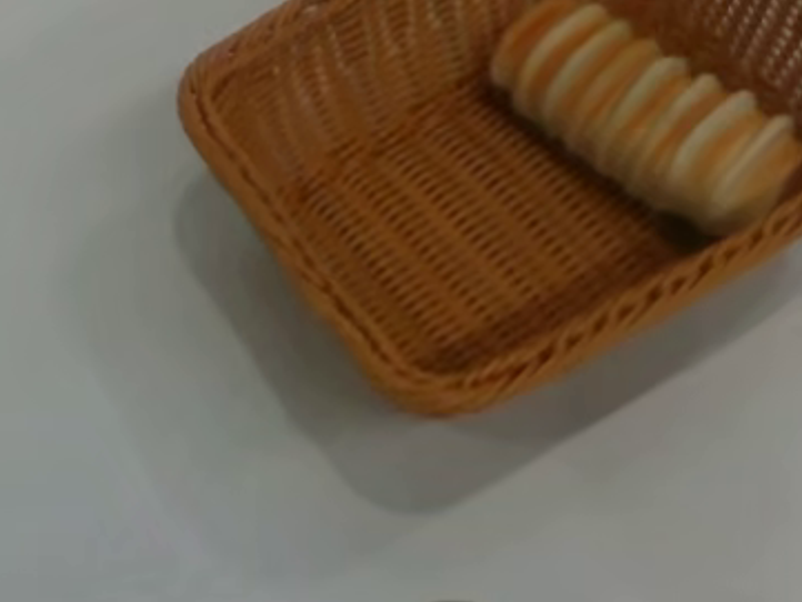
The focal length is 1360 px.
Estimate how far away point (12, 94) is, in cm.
68.4
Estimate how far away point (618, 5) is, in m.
0.677
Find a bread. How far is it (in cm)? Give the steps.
Location: (654, 107)
Edge pixels: (607, 178), (679, 55)
Apparent size = sqrt((679 - 607)^2 + (178 - 55)^2) = 143 px
Physical size: about 6.0 cm
Distance = focal length * physical size / apparent size = 1360 * 6.0 / 143 = 57.1 cm
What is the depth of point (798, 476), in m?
0.571
